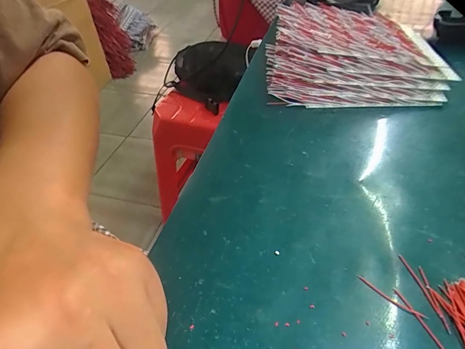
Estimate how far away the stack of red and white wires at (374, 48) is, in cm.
37.8
